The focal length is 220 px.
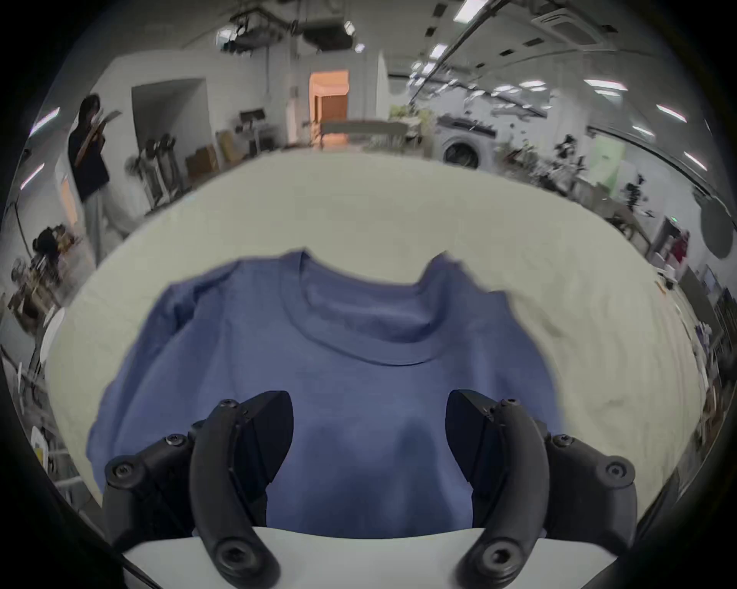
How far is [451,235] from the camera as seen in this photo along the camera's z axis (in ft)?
1.002

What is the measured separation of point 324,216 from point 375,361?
251 mm

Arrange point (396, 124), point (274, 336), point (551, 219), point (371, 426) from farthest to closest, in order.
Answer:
point (396, 124), point (551, 219), point (274, 336), point (371, 426)

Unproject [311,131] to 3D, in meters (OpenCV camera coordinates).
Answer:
(-1.754, -4.938, 5.211)

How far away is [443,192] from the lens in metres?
0.460

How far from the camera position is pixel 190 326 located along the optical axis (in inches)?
6.45

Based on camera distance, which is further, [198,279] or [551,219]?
[551,219]

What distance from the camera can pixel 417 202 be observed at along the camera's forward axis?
15.47 inches

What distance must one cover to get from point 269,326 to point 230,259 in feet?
0.433

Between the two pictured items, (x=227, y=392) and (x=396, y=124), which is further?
(x=396, y=124)

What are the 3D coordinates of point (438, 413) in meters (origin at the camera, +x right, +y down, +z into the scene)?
(0.050, 0.085, 0.136)

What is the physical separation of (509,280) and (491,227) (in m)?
0.154

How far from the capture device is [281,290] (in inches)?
7.75

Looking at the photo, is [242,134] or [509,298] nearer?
[509,298]

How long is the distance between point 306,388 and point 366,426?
5.2cm

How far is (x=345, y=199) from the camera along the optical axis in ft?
1.237

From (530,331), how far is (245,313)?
0.932 ft

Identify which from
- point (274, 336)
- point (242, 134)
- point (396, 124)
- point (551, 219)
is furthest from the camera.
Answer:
point (242, 134)

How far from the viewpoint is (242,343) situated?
0.165 metres

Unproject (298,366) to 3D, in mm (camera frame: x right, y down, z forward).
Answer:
(-55, 55, 157)

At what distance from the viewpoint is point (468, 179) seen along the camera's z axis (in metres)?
0.602

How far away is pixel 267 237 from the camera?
276 mm

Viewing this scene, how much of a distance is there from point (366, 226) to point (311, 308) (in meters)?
0.173
